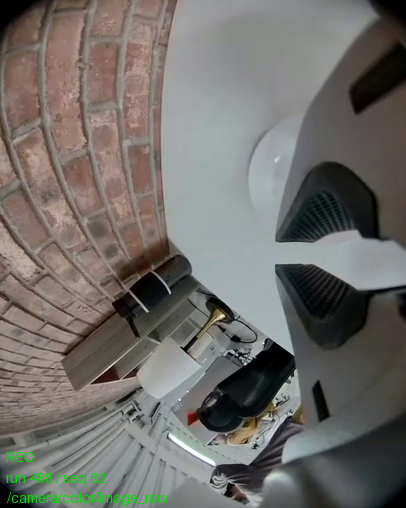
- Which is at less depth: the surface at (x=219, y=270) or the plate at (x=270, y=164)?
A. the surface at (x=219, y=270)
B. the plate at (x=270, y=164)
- B
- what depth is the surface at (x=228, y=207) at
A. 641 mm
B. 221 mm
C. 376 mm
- B
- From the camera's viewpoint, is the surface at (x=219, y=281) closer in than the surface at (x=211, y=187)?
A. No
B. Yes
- A
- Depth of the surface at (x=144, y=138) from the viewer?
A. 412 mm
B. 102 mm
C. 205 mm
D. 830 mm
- C
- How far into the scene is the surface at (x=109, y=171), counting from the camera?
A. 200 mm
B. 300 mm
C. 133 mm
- A
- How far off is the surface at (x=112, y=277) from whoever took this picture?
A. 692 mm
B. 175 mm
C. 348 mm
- C
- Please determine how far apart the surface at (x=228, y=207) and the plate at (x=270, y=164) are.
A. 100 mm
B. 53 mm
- A
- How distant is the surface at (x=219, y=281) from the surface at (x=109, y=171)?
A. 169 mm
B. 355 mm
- B
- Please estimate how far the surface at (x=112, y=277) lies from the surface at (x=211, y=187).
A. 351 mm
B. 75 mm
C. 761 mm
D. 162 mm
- A
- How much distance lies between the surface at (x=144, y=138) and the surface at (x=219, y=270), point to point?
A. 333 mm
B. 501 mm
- A
